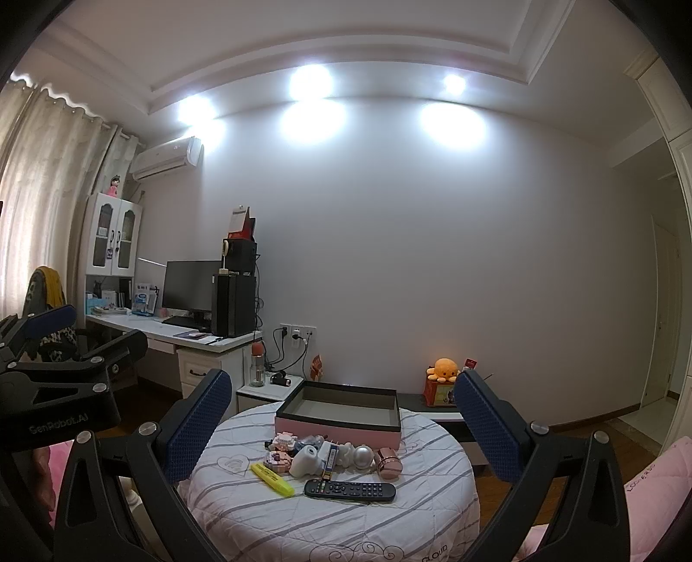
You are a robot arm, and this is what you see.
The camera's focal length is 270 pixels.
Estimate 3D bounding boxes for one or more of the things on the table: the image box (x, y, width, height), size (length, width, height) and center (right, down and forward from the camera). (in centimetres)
- yellow highlighter: [250, 463, 45, 34]; [9.8, 1.8, 1.5]; [-12.5, 33.5, 34.5] cm

